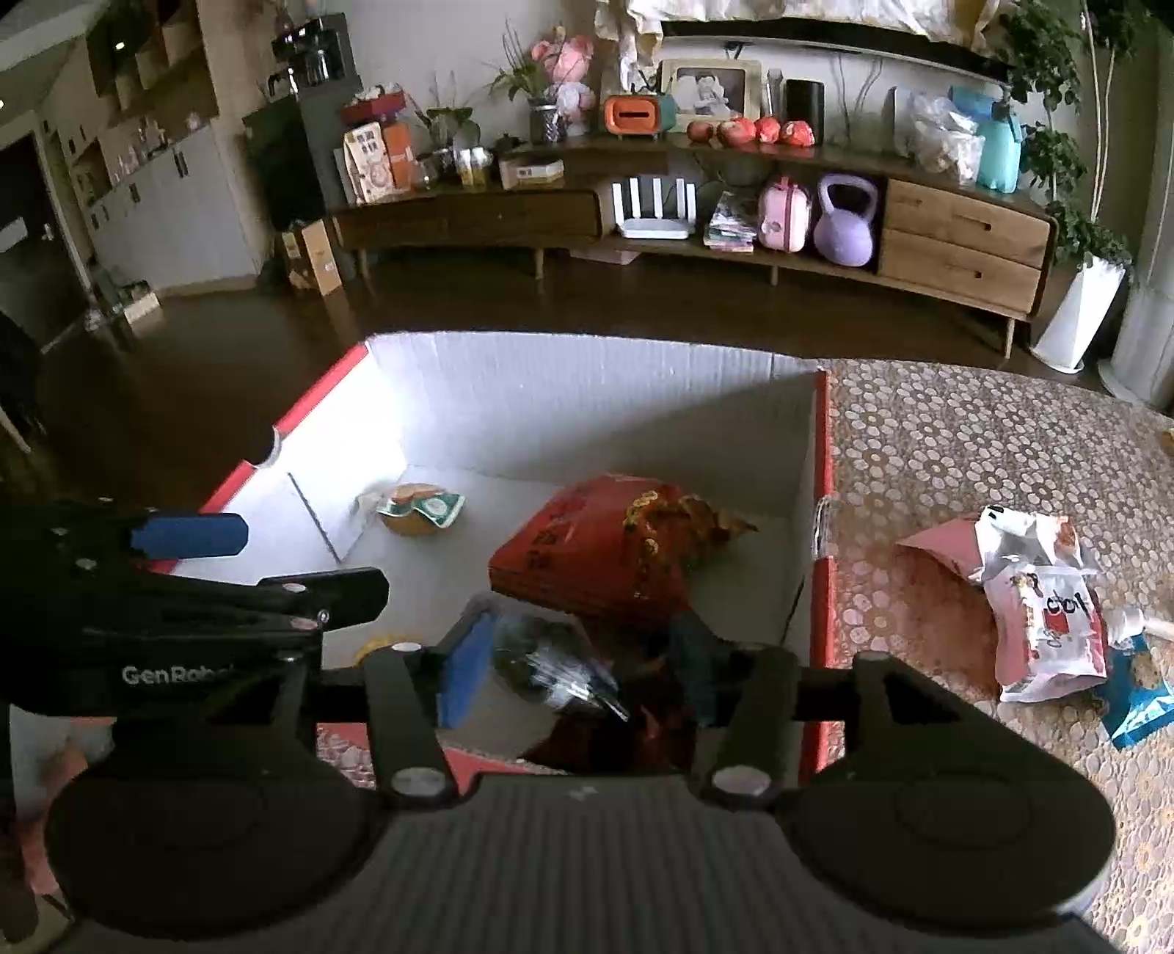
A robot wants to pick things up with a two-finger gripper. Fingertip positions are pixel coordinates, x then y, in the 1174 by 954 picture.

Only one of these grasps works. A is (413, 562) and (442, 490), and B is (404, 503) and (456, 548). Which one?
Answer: A

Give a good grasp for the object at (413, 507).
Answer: [[440, 561], [467, 496]]

